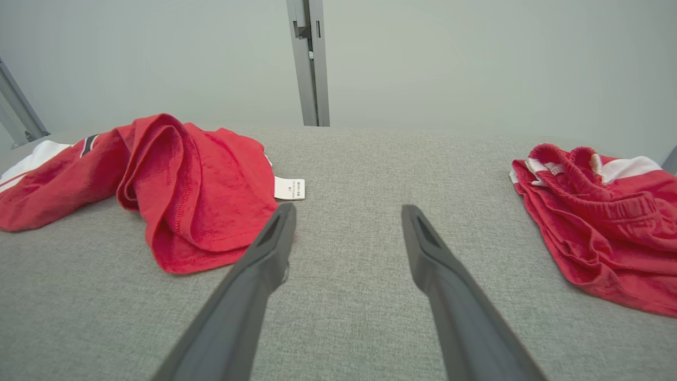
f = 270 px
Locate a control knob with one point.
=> No control knob in this image
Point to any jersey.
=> [181, 196]
